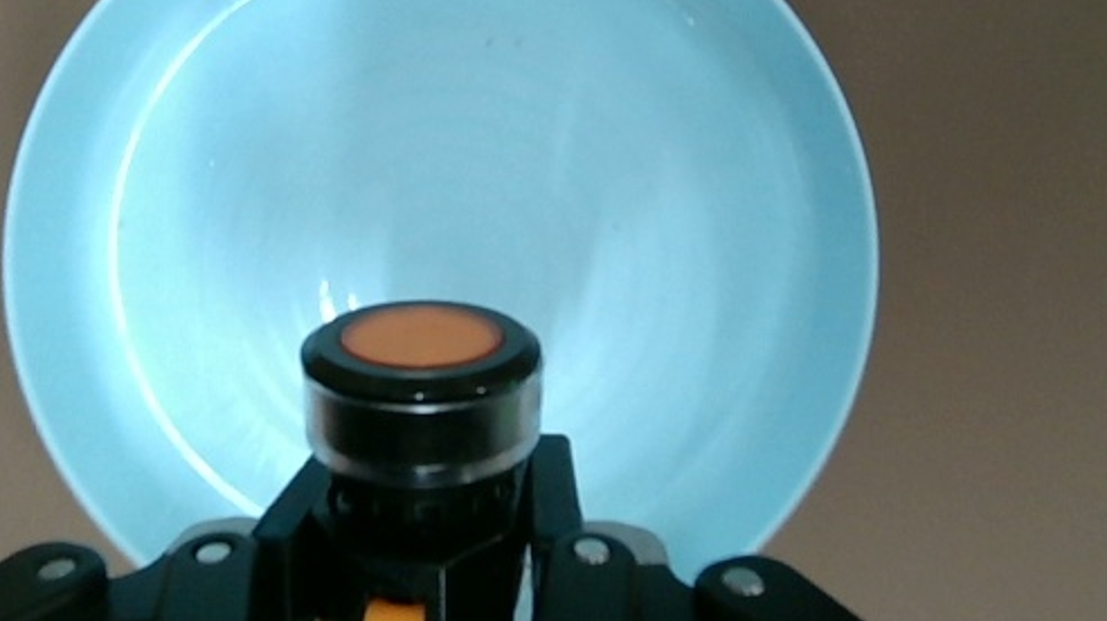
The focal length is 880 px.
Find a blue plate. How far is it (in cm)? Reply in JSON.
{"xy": [424, 70], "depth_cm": 18.6}
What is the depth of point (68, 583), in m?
0.106
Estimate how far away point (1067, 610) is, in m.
0.232
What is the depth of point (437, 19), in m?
0.184
